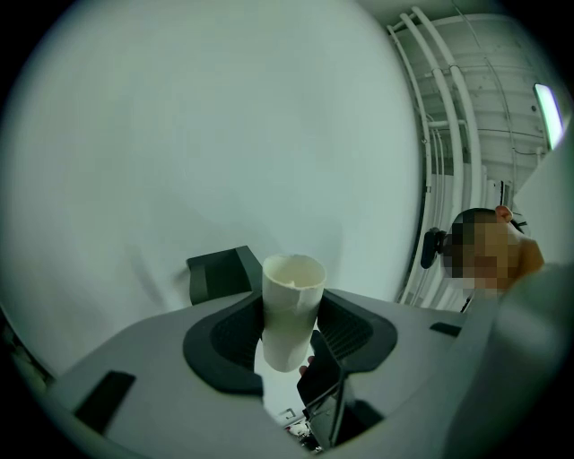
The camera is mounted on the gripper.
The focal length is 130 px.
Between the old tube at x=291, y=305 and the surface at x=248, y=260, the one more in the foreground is the old tube at x=291, y=305.
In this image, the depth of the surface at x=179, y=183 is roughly 0.15 meters.
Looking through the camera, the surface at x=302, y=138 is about 0.22 meters away.
